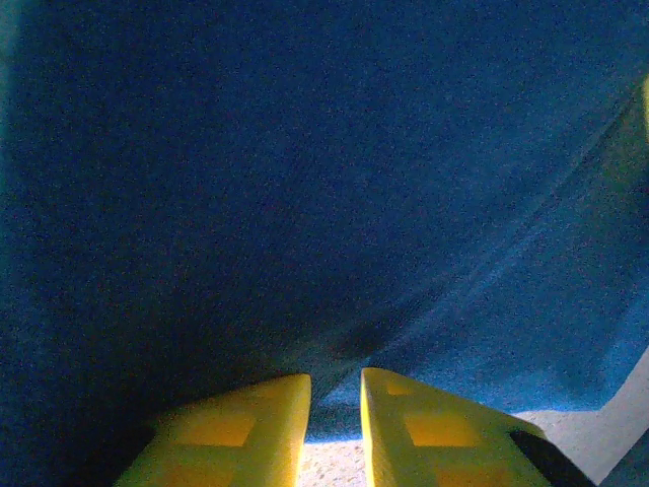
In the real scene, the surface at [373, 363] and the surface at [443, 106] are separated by 6.8cm, point to point.
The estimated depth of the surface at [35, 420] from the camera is 6.2cm.
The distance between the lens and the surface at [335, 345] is 9.5cm.
